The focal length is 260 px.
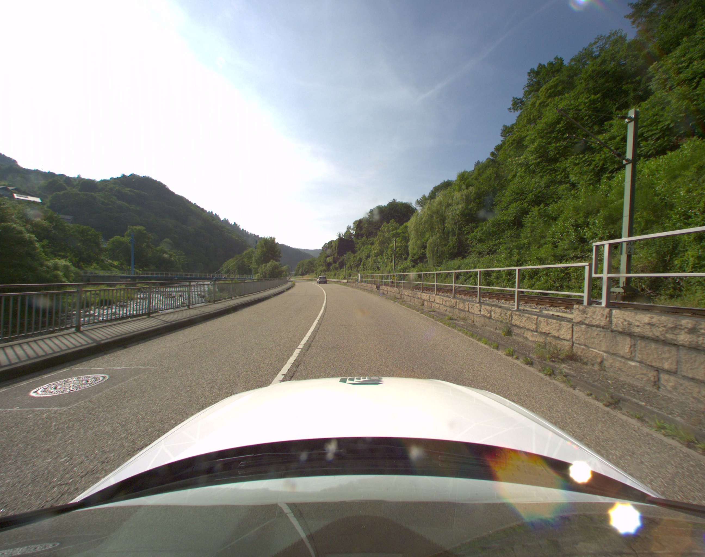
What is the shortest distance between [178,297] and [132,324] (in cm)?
324

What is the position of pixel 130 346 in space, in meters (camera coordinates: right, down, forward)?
(-5.25, 1.59, 6.11)

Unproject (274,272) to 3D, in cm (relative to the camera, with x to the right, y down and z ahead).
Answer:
(-2218, -123, 7013)

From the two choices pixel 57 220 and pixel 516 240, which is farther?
pixel 57 220

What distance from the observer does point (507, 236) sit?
78.1ft

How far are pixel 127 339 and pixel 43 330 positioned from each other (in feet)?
5.33

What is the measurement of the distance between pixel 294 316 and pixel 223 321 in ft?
8.39

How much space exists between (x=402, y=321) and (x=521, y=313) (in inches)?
152

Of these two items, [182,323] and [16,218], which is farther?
[16,218]

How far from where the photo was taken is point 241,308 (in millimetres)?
13534

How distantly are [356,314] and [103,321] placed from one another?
787 cm

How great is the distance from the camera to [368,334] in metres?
7.14

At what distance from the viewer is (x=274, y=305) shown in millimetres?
15239

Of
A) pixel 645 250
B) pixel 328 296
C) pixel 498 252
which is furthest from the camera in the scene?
pixel 498 252

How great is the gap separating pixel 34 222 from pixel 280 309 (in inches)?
2189

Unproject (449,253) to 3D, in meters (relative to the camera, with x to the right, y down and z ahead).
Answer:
(12.33, -3.04, 35.42)

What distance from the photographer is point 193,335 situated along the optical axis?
732 centimetres

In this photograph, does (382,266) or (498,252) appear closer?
(498,252)

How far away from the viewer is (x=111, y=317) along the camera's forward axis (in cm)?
772

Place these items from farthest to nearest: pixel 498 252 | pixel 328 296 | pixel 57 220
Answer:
pixel 57 220 → pixel 498 252 → pixel 328 296

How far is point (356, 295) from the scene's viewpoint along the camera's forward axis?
2198 centimetres

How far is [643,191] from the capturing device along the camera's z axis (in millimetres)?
14114

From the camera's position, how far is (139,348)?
6144 mm
